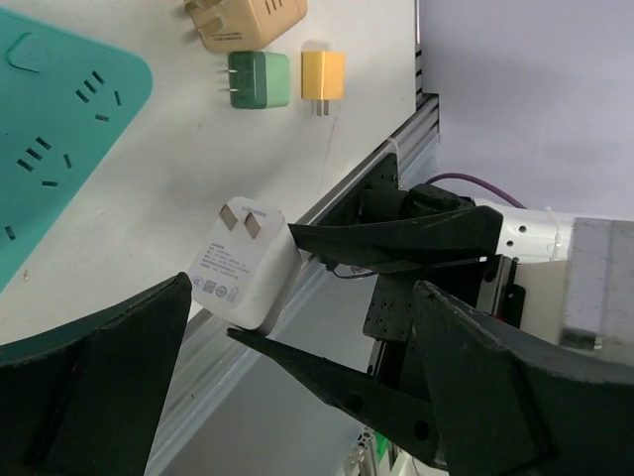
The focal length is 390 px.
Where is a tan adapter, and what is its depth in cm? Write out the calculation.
Position in the image: (232, 25)
Endpoints: (195, 25), (292, 25)
Size in pixels = 292 - 195 = 97 px
Actual size ≈ 6.5 cm
Depth = focal length · actual size / size in pixels = 390 · 6.5 / 97 = 26.1 cm
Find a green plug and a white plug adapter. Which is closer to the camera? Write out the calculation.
Green plug: pixel (259, 73), depth ≈ 28.5 cm
White plug adapter: pixel (248, 265), depth ≈ 17.6 cm
Comparison: 17.6 < 28.5
Closer: white plug adapter
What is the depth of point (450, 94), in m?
0.653
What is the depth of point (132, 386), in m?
0.103
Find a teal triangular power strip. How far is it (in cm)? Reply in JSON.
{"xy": [73, 89], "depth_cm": 18.0}
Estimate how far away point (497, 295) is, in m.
0.165
